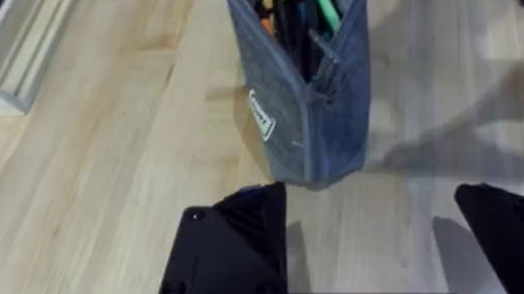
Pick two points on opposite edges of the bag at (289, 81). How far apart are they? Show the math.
Actual size ≈ 9.0 cm
Opposite edges: (246, 82), (369, 81)
Size in pixels = sqrt((369 - 246)^2 + (82 - 81)^2) = 123 px
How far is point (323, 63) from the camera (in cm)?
23.3
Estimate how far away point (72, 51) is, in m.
0.410
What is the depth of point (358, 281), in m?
0.260
